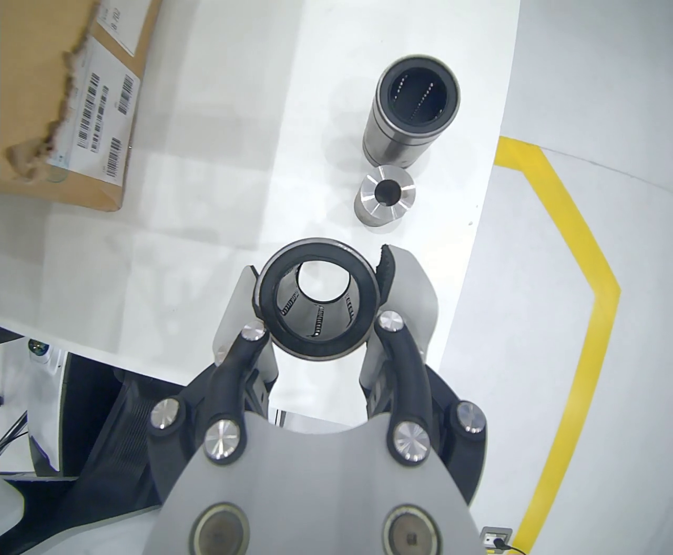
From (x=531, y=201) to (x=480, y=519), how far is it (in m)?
1.153

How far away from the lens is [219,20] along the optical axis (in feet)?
0.702

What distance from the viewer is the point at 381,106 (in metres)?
0.148

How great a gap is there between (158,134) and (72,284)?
0.559 feet

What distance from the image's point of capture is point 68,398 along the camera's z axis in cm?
49.5

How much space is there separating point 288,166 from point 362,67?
108mm

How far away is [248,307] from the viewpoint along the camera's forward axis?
3.87 inches

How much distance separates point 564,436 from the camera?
0.797 m

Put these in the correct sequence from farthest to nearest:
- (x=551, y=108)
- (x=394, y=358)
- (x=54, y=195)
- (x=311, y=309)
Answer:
1. (x=551, y=108)
2. (x=54, y=195)
3. (x=311, y=309)
4. (x=394, y=358)

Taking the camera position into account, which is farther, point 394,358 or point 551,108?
point 551,108

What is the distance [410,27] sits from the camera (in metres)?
0.205

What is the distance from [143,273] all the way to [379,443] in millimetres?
259

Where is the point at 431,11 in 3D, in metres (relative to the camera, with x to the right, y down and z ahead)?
(0.095, -0.227, 0.202)

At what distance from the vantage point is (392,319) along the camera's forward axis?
0.278 feet

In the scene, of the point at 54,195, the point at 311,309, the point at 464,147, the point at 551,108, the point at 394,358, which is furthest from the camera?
the point at 551,108

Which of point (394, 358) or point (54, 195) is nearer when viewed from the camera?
point (394, 358)

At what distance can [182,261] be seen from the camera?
23.2 cm

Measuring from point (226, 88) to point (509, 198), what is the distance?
0.888 metres

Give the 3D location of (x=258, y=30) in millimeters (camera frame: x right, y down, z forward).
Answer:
(-61, -214, 213)

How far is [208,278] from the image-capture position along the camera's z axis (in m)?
0.232

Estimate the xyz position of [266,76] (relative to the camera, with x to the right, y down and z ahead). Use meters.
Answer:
(-0.053, -0.171, 0.216)

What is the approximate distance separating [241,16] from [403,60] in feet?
0.579

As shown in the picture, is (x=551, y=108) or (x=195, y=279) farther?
(x=551, y=108)
